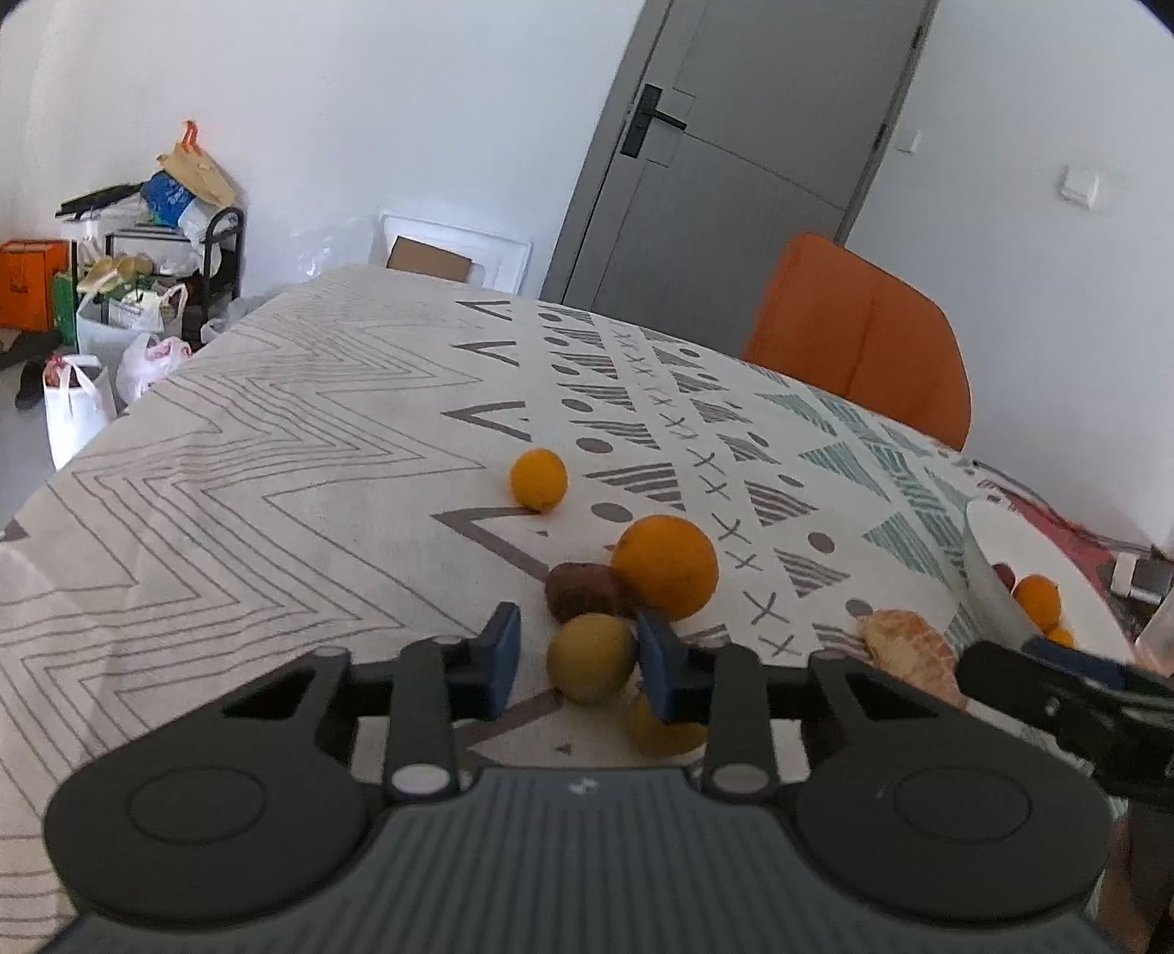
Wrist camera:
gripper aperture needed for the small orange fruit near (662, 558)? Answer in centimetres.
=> Around 3.8 centimetres across.
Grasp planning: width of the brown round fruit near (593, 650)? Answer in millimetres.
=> 24 millimetres
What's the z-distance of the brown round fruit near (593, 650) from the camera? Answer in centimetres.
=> Estimated at 14.4 centimetres.
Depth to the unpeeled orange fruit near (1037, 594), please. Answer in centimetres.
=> Roughly 26.7 centimetres from the viewpoint.
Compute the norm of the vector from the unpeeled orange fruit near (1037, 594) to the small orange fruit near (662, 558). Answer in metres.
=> I get 0.295 metres.
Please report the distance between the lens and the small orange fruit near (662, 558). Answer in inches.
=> Close to 7.1 inches.
